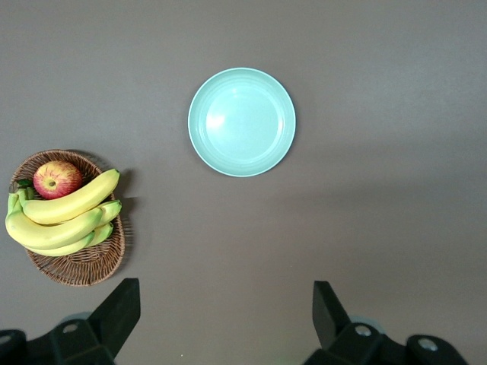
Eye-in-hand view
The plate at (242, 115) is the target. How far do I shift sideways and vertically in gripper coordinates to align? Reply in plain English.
To line the gripper up with the plate at (242, 115) in its own frame, it should move 0.1 inches right and 6.3 inches up.
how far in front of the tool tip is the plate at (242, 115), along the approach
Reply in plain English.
In the pointing direction, the distance still to close between the jaws and the plate at (242, 115) is 16.2 inches.
